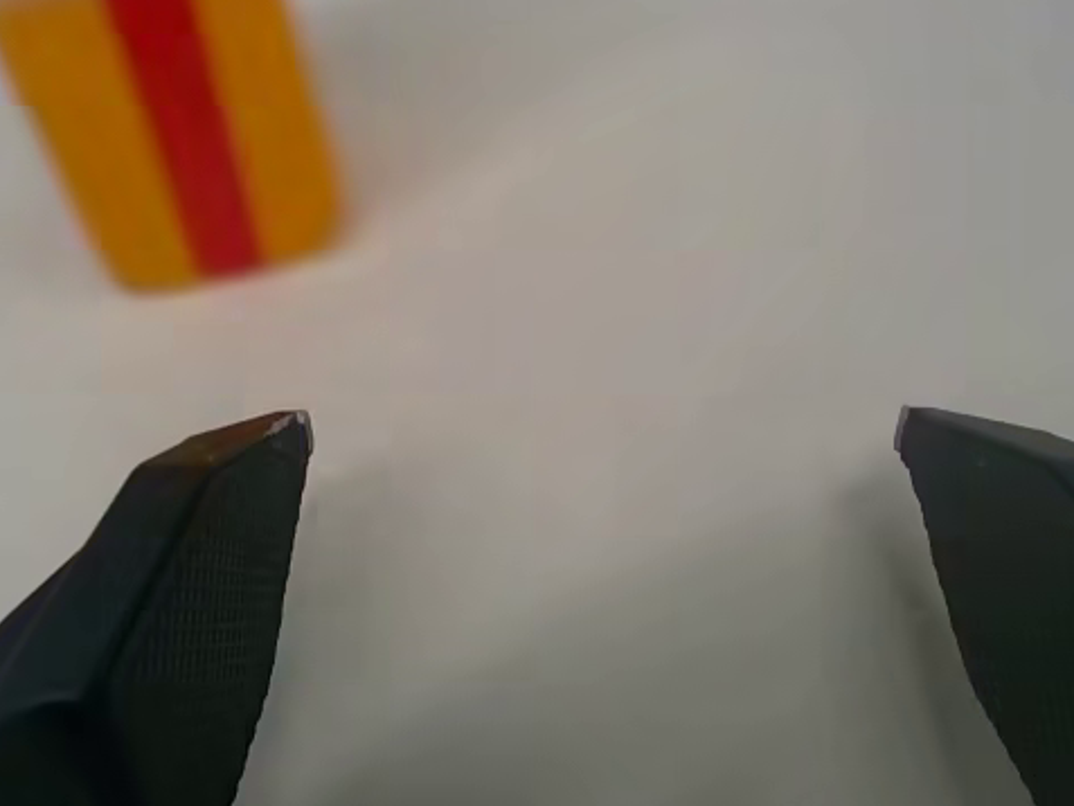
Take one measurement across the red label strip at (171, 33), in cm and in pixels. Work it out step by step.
Actual size ≈ 1.0 cm
Edges: (127, 49), (197, 24)
Apparent size = sqrt((197 - 127)^2 + (49 - 24)^2) = 74 px
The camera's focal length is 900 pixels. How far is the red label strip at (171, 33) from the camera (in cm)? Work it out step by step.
Distance = focal length * actual size / apparent size = 900 * 1.0 / 74 = 12.2 cm
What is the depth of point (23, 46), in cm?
12.2
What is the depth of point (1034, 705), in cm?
7.5
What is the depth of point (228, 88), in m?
0.134
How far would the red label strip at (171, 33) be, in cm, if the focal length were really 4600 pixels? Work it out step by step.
Distance = focal length * actual size / apparent size = 4600 * 1.0 / 74 = 62.2 cm
